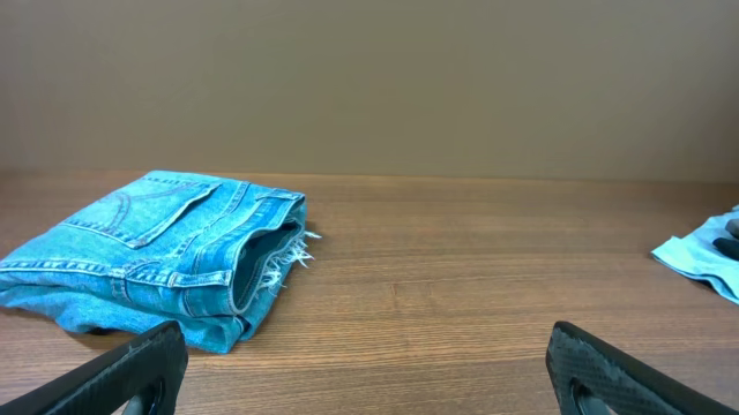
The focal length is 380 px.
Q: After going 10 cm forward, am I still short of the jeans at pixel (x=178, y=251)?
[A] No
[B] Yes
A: B
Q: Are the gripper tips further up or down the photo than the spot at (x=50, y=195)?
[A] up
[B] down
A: B
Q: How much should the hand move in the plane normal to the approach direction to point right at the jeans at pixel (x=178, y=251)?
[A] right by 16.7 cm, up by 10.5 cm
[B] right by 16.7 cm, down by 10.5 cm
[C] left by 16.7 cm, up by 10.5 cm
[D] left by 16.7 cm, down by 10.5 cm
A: D
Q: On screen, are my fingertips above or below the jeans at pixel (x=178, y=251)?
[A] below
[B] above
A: A
